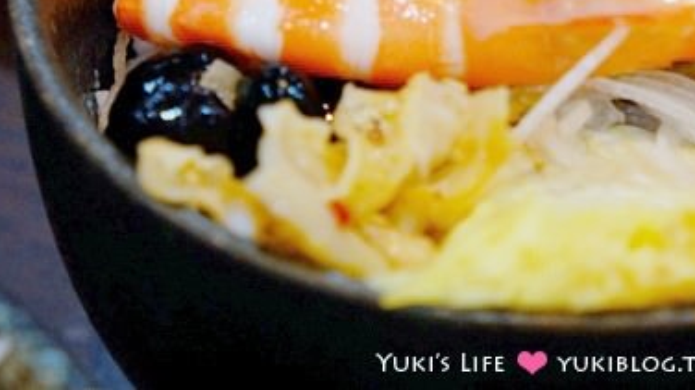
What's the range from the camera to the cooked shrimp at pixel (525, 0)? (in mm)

~294 millimetres.

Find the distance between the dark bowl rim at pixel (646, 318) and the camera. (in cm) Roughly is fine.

~25 centimetres.

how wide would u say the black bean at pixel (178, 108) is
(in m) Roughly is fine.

~0.01 metres.

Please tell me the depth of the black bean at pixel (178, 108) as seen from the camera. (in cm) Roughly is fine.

~29 centimetres.

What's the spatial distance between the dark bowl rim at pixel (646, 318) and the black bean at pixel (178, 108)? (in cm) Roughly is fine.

~7 centimetres.

